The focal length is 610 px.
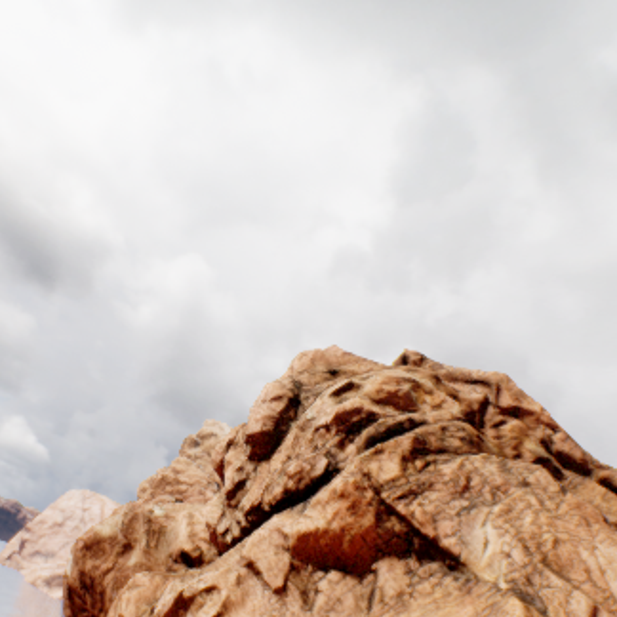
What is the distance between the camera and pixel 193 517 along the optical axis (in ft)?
115

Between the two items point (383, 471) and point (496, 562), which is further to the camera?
point (383, 471)

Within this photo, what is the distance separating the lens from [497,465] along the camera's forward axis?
89.5 feet

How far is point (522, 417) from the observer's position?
34154 mm

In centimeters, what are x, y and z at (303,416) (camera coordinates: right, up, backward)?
(-38, -527, -2826)

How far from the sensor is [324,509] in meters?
24.3

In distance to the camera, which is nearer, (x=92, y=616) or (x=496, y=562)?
(x=496, y=562)

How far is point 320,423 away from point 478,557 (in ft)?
26.7

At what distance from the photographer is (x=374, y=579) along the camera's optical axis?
2333cm

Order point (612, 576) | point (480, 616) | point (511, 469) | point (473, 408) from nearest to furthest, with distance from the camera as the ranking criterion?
point (480, 616)
point (612, 576)
point (511, 469)
point (473, 408)

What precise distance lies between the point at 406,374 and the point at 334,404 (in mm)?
4487

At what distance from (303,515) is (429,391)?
964 centimetres

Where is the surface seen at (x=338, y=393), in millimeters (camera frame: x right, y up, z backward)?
(1188, -4261, -28874)

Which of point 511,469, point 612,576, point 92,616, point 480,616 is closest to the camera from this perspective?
point 480,616

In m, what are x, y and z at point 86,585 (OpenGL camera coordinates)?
(-14.68, -18.65, -37.06)

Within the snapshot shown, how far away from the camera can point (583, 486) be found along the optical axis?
32327mm

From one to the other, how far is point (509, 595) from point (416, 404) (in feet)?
31.9

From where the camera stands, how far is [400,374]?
3041cm

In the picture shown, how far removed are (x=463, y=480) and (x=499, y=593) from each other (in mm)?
4776

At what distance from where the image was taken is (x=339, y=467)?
2616cm

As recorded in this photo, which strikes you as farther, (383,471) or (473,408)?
(473,408)

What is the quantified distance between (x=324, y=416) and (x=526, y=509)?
883 centimetres

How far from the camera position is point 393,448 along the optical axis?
26.3m
